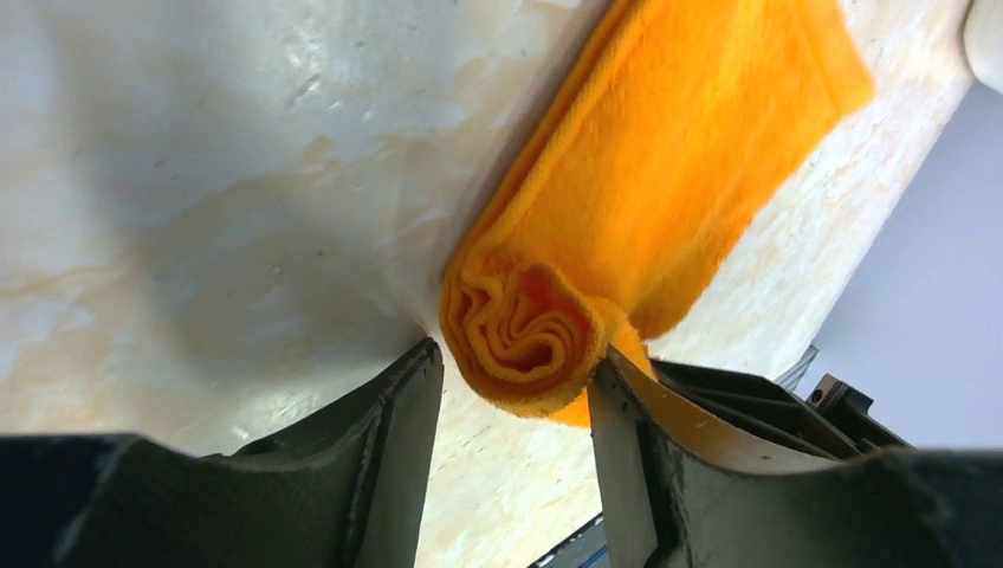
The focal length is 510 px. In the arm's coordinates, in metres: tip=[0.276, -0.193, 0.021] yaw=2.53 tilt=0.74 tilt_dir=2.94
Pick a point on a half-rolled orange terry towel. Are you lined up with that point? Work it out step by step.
Half-rolled orange terry towel: pixel (712, 85)
Where the gripper would land if it went straight down: (510, 350)
Error right in the picture ≈ 0.089 m
Error up in the picture ≈ 0.061 m
Picture right, in the arm's axes = (cos(yaw), sin(yaw)) = (cos(2.53), sin(2.53)) = (-0.819, 0.574)
Picture up, in the arm's axes = (-sin(yaw), cos(yaw)) = (-0.574, -0.819)
Move = error right * picture right + error up * picture up = 0.089 * (-0.819, 0.574) + 0.061 * (-0.574, -0.819) = (-0.108, 0.001) m
Goal = tip + move = (0.276, -0.193) + (-0.108, 0.001) = (0.168, -0.192) m
Distance to move = sqrt((-0.108)^2 + 0.001^2) = 0.108 m
Lined up (within 0.02 m)? 0.108 >= 0.02, so no
